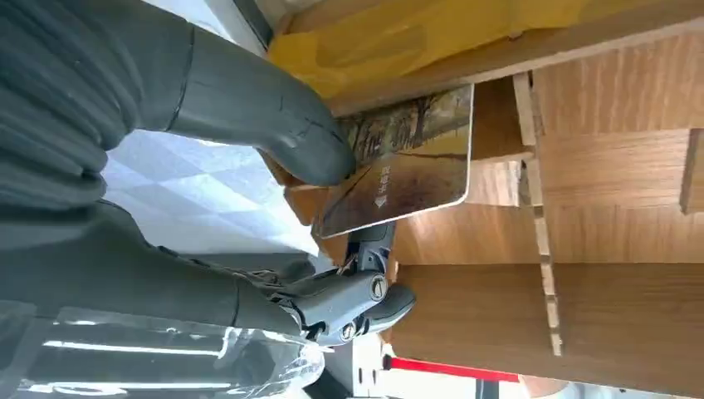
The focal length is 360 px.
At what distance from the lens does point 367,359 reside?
128.7 centimetres

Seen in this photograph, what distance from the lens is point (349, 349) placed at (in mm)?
1158

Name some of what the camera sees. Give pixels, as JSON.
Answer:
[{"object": "card", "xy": [406, 162]}]
